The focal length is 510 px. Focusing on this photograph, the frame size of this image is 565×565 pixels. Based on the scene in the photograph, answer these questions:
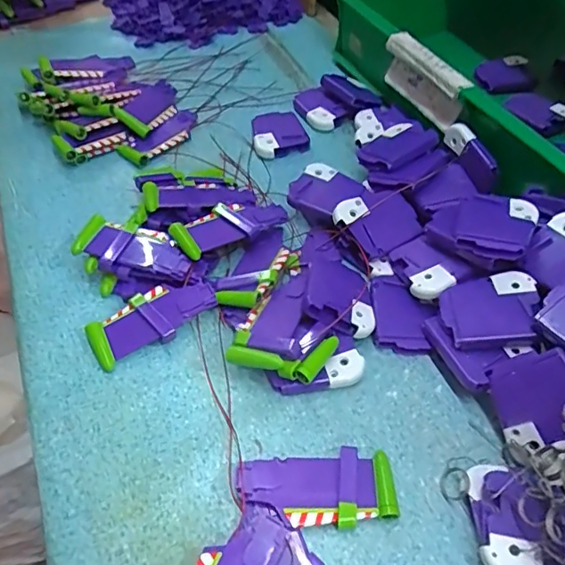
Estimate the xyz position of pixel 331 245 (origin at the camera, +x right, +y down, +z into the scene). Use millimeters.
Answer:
(39, -29, 398)

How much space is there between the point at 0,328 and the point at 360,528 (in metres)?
0.683

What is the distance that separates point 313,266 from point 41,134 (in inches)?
12.96

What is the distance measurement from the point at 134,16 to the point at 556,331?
1.901 feet

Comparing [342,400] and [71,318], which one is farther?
[71,318]

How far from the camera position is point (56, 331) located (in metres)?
0.362

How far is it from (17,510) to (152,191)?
1.616ft

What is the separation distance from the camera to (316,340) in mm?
333

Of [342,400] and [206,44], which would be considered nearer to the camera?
[342,400]

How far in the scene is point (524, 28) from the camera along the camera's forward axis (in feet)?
2.338

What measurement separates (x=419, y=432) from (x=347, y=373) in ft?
0.187

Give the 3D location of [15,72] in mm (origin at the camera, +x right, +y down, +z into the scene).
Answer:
(-297, -234, 563)

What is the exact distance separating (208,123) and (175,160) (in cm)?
7.1

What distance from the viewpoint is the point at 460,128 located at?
1.394 feet

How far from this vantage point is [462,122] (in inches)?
16.82

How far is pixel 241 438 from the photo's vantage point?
1.033ft

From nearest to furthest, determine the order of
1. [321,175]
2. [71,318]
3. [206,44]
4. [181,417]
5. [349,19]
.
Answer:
1. [181,417]
2. [71,318]
3. [321,175]
4. [349,19]
5. [206,44]

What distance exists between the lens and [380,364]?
1.140 ft

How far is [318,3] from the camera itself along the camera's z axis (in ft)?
2.066

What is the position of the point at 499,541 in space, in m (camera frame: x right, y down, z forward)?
(0.109, 0.130, 0.254)

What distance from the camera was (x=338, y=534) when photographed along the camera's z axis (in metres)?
0.281

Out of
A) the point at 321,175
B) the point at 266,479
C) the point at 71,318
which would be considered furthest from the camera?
the point at 321,175

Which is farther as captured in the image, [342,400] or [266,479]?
[342,400]
